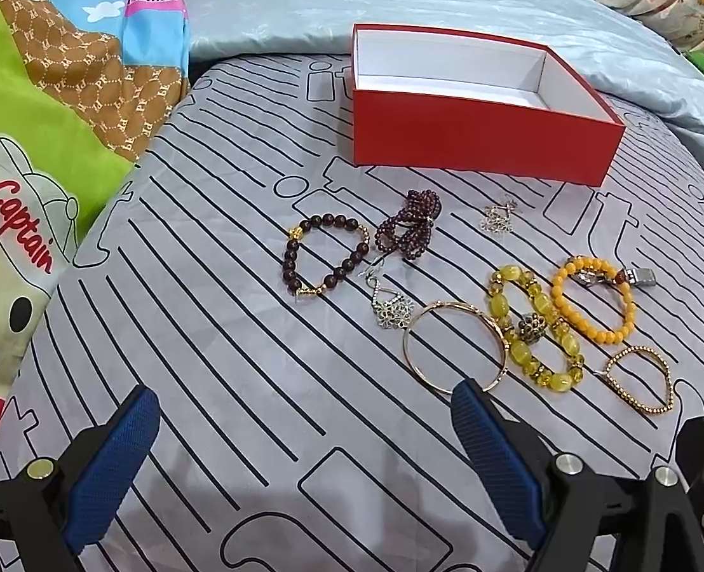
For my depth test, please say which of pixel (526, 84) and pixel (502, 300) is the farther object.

My answer is pixel (526, 84).

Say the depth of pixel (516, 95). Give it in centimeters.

About 39.0 centimeters.

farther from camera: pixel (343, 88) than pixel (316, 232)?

Yes.

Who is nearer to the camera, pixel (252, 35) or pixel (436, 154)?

Pixel (436, 154) sits closer.

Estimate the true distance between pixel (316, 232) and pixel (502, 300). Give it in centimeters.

Around 12.8 centimeters.

